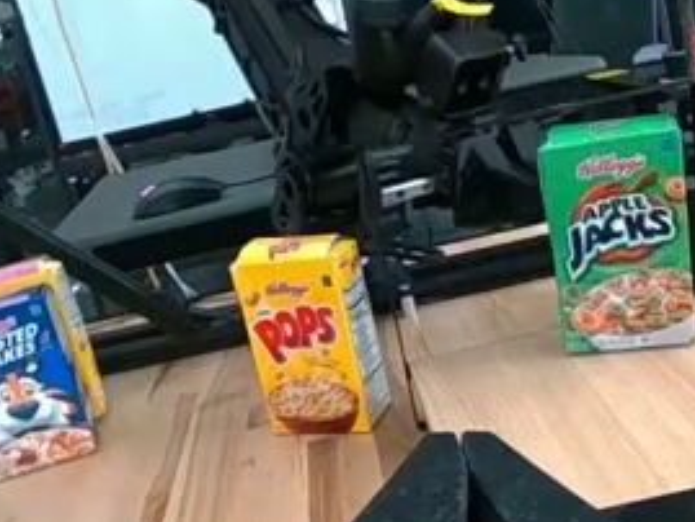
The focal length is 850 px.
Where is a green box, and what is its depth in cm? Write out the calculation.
Pixel: (611, 164)
Opposite edges: (607, 123), (628, 347)
Span in pixels = √((628 - 607)² + (347 - 123)²) = 225 px
Actual span ≈ 12.6 cm
Depth = focal length × actual span / span in pixels = 850 × 12.6 / 225 = 47.6 cm
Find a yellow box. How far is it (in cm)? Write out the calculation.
Pixel: (311, 329)
Opposite edges: (289, 239), (335, 433)
Span in pixels = √((335 - 289)² + (433 - 239)²) = 199 px
Actual span ≈ 13.1 cm
Depth = focal length × actual span / span in pixels = 850 × 13.1 / 199 = 56.0 cm
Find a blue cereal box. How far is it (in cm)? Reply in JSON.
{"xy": [6, 355], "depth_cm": 57.1}
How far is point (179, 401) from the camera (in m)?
0.665
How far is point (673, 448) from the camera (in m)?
0.383
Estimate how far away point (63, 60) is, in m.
3.443
